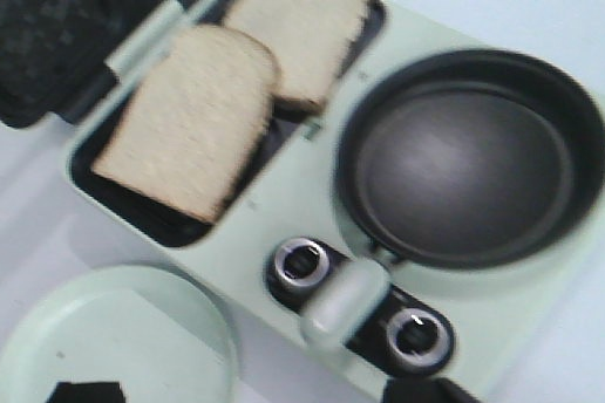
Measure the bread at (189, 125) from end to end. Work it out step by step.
Actual size ≈ 13.5 cm
Edges: (153, 198), (238, 32)
Apparent size = √((238 − 153)² + (198 − 32)²) = 186 px
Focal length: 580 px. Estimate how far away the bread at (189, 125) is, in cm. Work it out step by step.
Depth = focal length × actual size / apparent size = 580 × 13.5 / 186 = 42.1 cm
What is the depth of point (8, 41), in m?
0.391
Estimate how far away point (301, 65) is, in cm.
41.1
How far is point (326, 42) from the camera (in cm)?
41.6
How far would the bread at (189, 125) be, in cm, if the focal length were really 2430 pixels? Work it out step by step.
Depth = focal length × actual size / apparent size = 2430 × 13.5 / 186 = 176.4 cm
